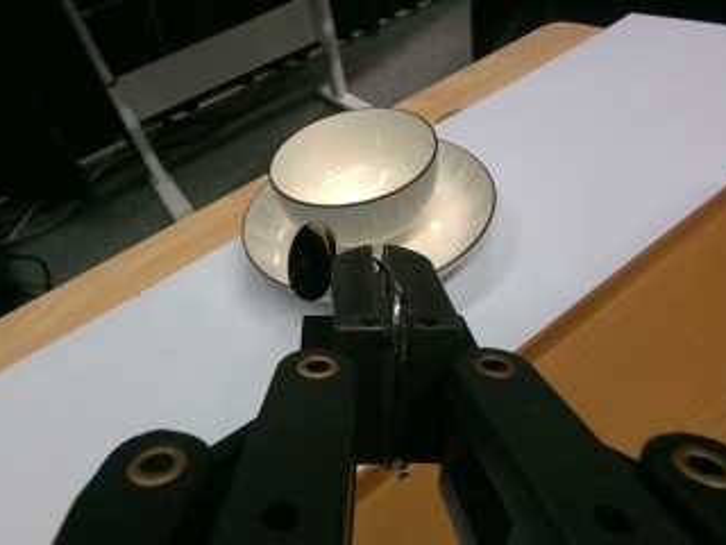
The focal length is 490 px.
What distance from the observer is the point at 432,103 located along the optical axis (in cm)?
54.6

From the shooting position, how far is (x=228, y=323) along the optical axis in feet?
1.109

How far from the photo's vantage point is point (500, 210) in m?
0.374

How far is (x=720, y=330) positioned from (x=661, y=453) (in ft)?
0.852

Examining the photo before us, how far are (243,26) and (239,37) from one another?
0.039 metres

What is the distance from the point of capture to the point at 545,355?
276 millimetres

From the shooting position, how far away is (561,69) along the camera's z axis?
0.506 m

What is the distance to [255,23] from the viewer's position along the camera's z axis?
163.3 centimetres

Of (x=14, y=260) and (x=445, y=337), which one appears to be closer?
(x=445, y=337)

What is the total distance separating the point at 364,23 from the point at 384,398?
2607mm

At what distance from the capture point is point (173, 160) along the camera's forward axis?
1873mm

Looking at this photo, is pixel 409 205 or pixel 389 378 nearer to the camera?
pixel 389 378

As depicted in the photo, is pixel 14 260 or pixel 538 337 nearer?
pixel 538 337

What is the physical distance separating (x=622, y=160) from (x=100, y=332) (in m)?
0.417

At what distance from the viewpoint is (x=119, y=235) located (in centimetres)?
159.0

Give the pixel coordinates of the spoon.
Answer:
(311, 262)

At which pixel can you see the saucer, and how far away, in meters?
(466,212), 0.357 meters

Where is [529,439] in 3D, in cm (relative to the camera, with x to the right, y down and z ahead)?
(2.0, 2.0, 6.1)

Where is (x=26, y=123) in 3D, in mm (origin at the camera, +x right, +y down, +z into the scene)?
(-990, -437, 1376)
